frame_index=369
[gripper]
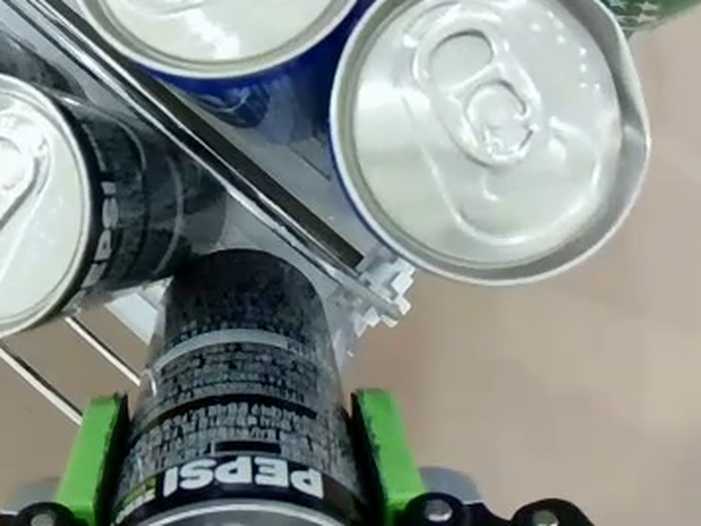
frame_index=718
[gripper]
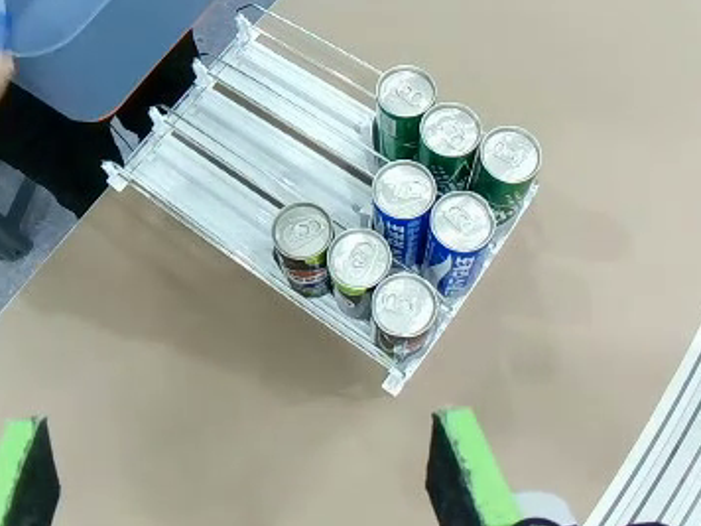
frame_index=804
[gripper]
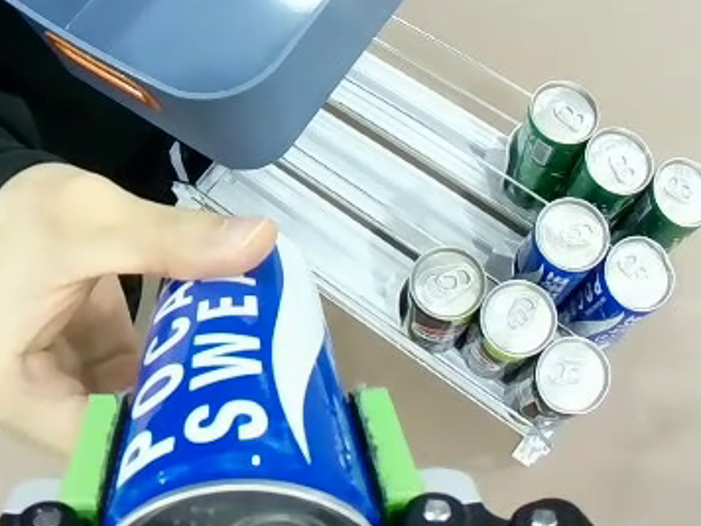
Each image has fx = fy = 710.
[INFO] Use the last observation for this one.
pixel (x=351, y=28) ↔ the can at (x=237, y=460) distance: 0.308 metres
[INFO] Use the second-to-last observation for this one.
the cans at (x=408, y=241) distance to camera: 0.595 metres
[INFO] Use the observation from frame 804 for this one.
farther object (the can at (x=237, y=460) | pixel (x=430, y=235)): Pixel (x=430, y=235)
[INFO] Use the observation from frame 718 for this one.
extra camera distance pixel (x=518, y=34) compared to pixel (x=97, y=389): 0.107 metres
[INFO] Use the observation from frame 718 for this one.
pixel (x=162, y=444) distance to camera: 0.646 metres
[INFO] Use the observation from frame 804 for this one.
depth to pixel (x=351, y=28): 0.369 metres
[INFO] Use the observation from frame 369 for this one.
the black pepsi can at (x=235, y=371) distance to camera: 0.133 metres
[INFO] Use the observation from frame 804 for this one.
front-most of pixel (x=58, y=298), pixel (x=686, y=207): Pixel (x=58, y=298)
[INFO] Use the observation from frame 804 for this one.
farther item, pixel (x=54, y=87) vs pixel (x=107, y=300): Pixel (x=54, y=87)
